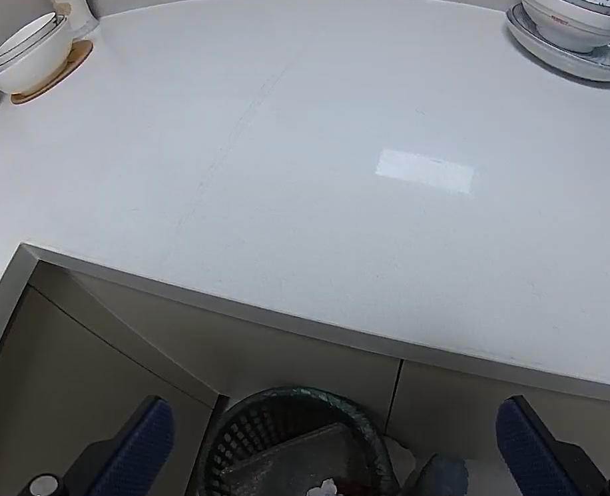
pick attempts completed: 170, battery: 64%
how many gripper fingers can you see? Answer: there are two gripper fingers in view.
please estimate depth for the spot at pixel x=264, y=54
(in centimeters) Return JSON. Answer: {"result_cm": 49.1}
Does the bin at x=296, y=479 sit beyond the 40 cm mark from the camera? Return JSON. Answer: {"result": true}
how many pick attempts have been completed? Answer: 170 pick attempts
Find the distance between the counter at x=329, y=135 and the camera. (in centimeters) Return JSON. Answer: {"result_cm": 38.1}
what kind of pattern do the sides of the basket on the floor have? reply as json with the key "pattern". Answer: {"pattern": "grid of small holes"}
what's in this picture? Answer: a mostly empty white counter with some bowls near its far corners, a dark basket on the floor below it, and two dark gripper fingers at the bottom edge.
